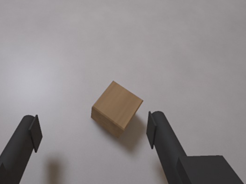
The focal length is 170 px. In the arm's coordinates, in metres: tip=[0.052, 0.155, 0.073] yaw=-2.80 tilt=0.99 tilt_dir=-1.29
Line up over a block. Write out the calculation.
Block: at (115, 108)
Going straight down, the gripper lands at: (92, 135)
Error right in the picture ≈ 0.018 m
Error up in the picture ≈ 0.014 m
Picture right, in the arm's axes = (cos(yaw), sin(yaw)) = (cos(-2.80), sin(-2.80)) = (-0.942, -0.335)
Picture up, in the arm's axes = (-sin(yaw), cos(yaw)) = (0.335, -0.942)
Move = error right · picture right + error up · picture up = 0.018 · (-0.942, -0.335) + 0.014 · (0.335, -0.942) = (-0.012, -0.019) m
Goal = tip + move = (0.052, 0.155) + (-0.012, -0.019) = (0.040, 0.136) m
Length of the move = √((-0.012)² + (-0.019)²) = 0.022 m
Already lined up (within 0.02 m)? 0.022 ≥ 0.02, so no
